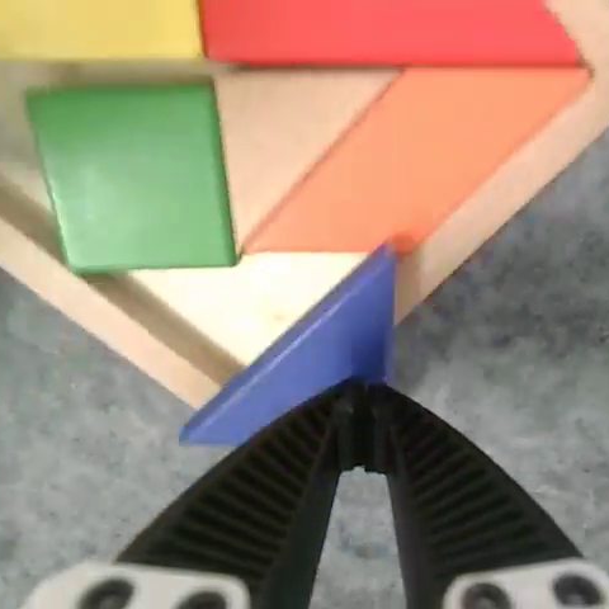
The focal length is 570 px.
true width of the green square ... 1.4 in
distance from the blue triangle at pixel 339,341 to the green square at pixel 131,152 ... 2.2 in
